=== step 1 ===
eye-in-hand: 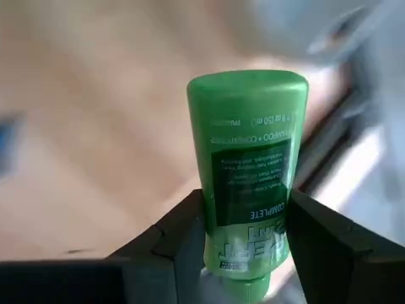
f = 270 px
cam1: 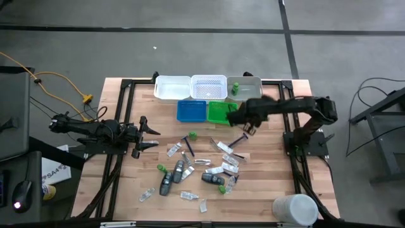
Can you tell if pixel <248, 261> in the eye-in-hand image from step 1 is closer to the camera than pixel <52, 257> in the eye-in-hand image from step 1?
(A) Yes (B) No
A
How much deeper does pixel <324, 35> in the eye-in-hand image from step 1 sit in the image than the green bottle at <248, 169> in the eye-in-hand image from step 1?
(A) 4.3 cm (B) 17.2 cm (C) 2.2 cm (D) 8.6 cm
B
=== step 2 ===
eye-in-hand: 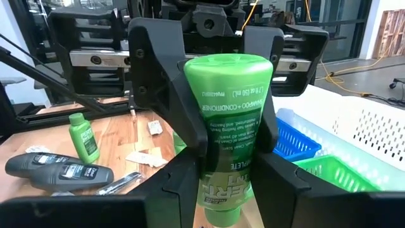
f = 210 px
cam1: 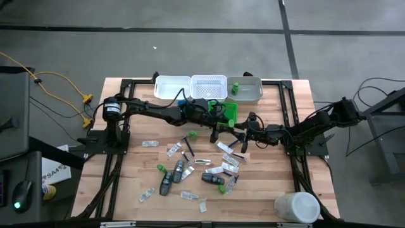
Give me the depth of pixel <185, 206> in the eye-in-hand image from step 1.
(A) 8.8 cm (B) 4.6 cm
A
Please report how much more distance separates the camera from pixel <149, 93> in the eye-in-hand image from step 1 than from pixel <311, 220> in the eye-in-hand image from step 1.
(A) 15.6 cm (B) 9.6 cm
A
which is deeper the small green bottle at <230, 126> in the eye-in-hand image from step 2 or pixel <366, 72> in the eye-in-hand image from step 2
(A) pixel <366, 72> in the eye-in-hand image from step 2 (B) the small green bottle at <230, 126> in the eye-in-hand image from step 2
A
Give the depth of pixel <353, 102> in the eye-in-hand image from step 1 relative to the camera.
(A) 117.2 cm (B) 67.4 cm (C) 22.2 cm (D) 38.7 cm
D
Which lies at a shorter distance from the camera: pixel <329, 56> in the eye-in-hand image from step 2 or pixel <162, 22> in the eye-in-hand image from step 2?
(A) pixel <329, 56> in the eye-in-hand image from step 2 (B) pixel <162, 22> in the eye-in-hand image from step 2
B
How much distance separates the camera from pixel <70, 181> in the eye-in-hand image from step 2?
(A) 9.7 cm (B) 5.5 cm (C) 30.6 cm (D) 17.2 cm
C
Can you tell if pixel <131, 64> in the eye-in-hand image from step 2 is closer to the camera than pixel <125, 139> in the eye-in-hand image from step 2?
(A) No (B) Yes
B
